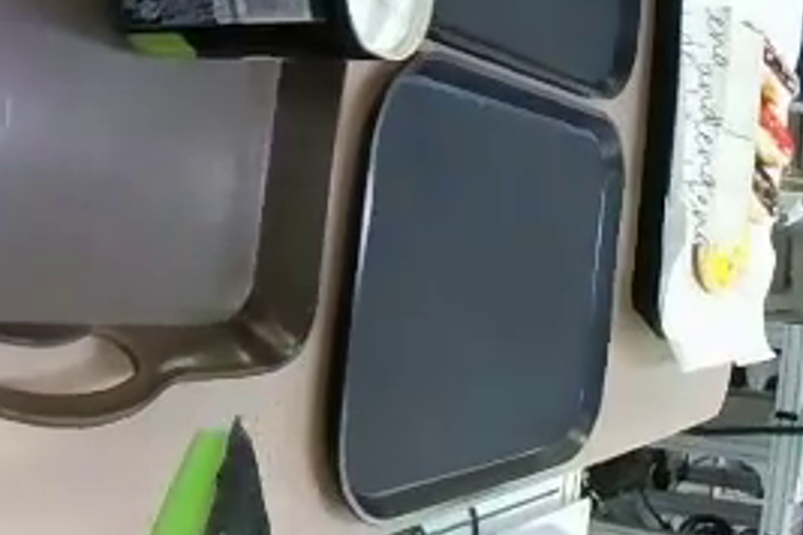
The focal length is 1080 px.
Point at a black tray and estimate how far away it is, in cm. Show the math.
Pixel: (494, 190)
Endpoints: (455, 501), (507, 83)
Size in pixels = √((507 - 455)² + (501 - 83)²) = 421 px
Physical size ≈ 26.7 cm
Distance from the camera = focal length · physical size / size in pixels = 1080 · 26.7 / 421 = 68.5 cm
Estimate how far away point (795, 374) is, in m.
2.763
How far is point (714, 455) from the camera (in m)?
2.774
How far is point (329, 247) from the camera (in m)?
0.535
